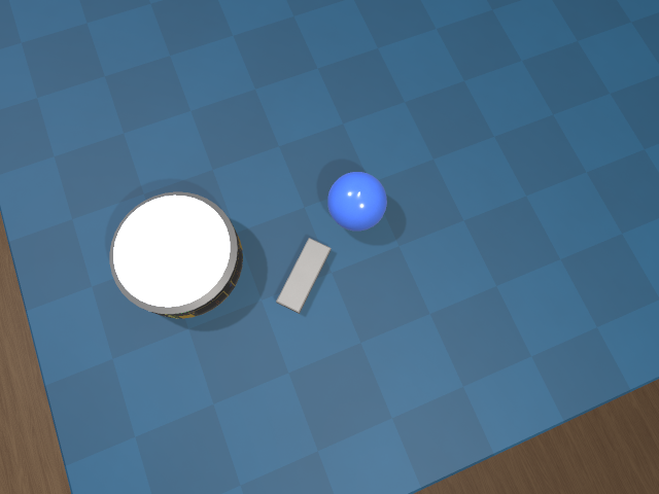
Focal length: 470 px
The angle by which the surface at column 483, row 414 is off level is 0°.
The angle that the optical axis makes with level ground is 75°.
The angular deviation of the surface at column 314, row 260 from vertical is 90°.
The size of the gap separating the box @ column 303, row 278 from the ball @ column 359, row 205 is 1.7 cm.
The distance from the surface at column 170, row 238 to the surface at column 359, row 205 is 12.9 cm.
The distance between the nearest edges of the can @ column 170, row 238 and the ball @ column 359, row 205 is 6.8 cm.
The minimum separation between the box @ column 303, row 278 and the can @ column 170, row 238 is 3.2 cm.
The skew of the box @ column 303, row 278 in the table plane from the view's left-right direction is 64°.
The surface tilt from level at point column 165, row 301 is 0°.
